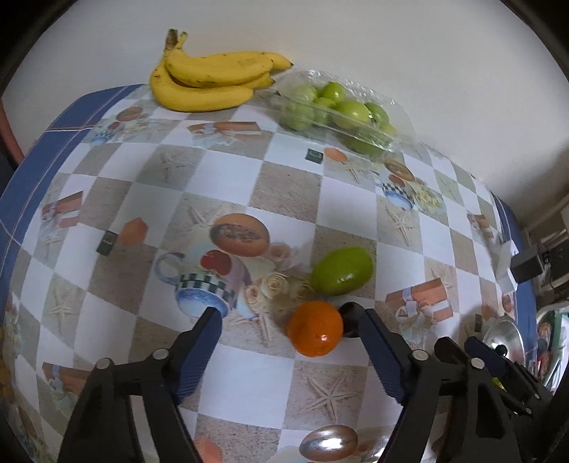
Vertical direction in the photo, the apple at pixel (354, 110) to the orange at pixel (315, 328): down.
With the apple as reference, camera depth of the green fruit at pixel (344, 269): closer.
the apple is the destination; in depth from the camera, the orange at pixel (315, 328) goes farther
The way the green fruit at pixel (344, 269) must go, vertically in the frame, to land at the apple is up.
